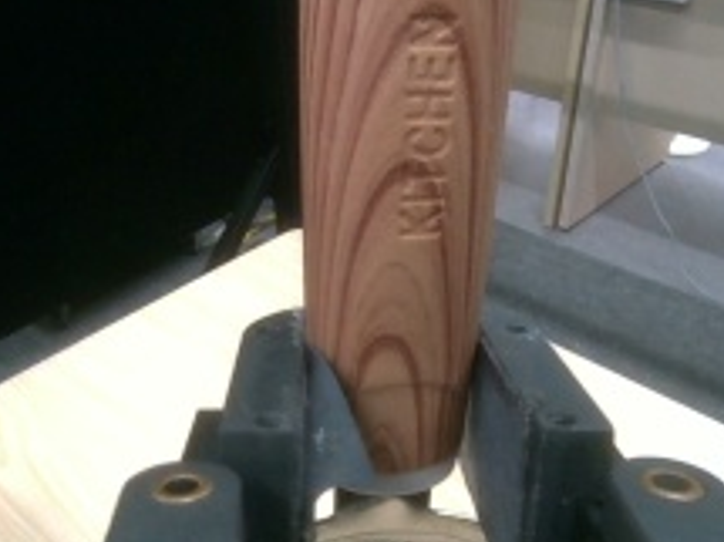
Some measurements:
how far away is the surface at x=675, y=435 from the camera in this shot roughly 49.3 cm
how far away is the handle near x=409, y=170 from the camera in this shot roughly 8.3 cm
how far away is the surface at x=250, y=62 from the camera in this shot roughly 142.7 cm
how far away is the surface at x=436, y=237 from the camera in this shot roughly 8.6 cm
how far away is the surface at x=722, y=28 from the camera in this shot roughly 149.9 cm
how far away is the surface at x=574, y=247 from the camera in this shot roughly 187.9 cm
